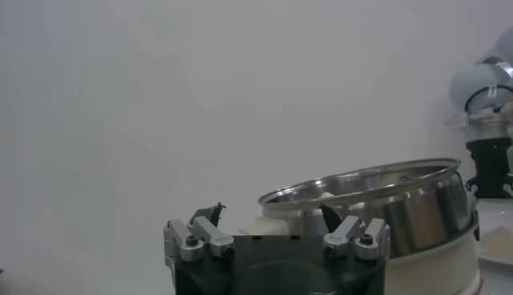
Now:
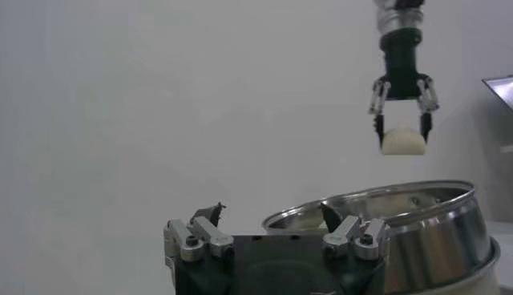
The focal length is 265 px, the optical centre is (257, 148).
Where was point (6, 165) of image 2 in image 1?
[4, 150]
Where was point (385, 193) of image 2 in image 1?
[376, 173]
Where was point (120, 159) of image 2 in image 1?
[118, 143]
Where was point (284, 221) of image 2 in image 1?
[280, 199]
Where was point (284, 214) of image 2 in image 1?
[279, 193]
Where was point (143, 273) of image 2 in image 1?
[144, 254]
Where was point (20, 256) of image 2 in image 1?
[23, 238]
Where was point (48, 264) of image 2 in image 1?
[51, 245]
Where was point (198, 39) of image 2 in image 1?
[193, 23]
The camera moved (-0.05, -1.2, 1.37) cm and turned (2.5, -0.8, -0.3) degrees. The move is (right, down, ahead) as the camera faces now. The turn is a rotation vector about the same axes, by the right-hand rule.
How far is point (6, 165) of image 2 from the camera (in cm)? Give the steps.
In image 1: (4, 150)
Lens distortion: small
Corrected for the turn = (4, 150) rotated by (-2.5, 0.8, 0.3) degrees = (11, 160)
Disparity in x = 11 − 6 = 5 px, too small to triangulate
Depth ≈ 60.1 cm
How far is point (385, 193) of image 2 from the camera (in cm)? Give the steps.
In image 1: (376, 173)
Lens distortion: small
Corrected for the turn = (376, 173) rotated by (-2.5, 0.8, 0.3) degrees = (381, 186)
Disparity in y = 186 − 193 = -7 px, too small to triangulate
Depth ≈ 48.1 cm
